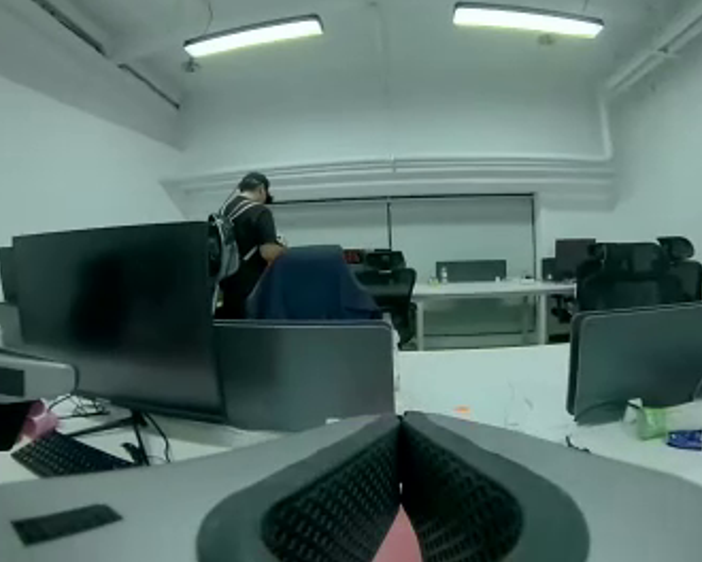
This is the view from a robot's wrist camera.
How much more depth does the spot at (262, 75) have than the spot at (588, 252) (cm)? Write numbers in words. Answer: ninety-five centimetres
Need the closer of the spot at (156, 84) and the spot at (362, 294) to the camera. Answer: the spot at (362, 294)
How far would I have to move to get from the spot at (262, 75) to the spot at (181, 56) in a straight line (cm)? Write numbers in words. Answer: ninety-seven centimetres
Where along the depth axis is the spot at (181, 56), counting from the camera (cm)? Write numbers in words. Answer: two hundred ninety-six centimetres
